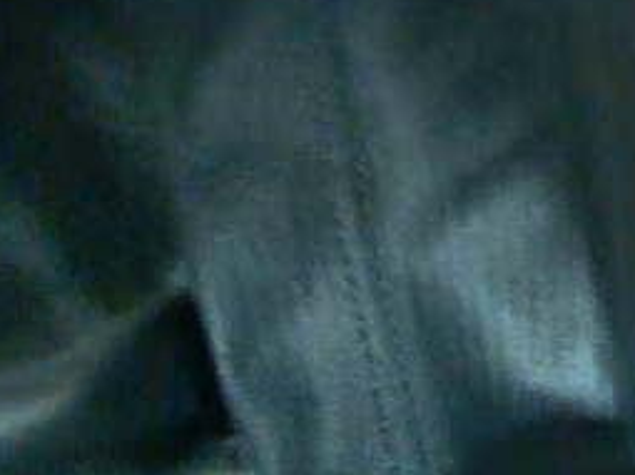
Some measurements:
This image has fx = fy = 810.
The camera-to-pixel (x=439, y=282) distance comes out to 93mm.
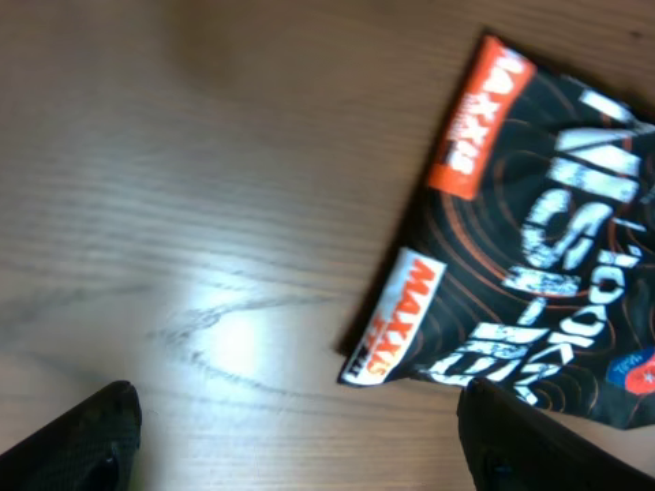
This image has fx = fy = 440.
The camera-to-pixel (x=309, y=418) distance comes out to 291mm.
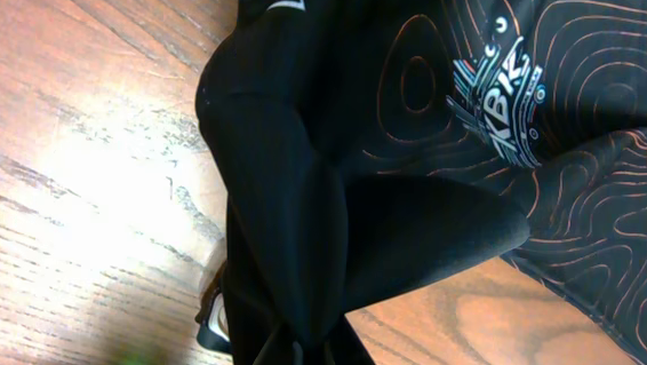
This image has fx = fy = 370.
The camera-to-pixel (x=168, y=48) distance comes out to 161mm.
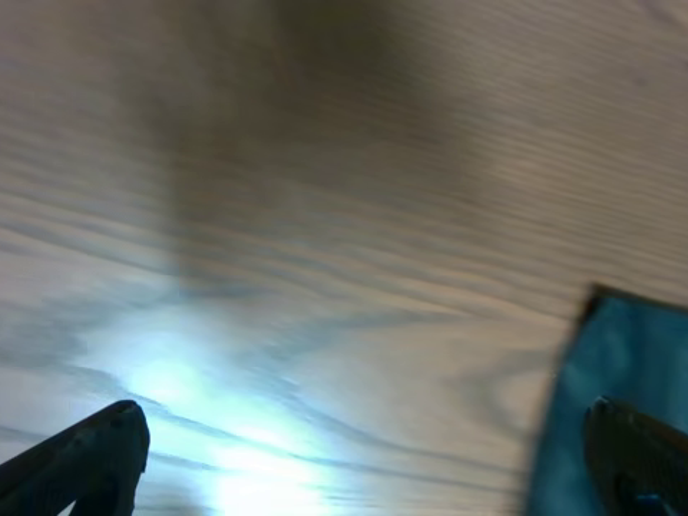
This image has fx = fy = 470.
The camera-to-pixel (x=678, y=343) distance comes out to 266mm.
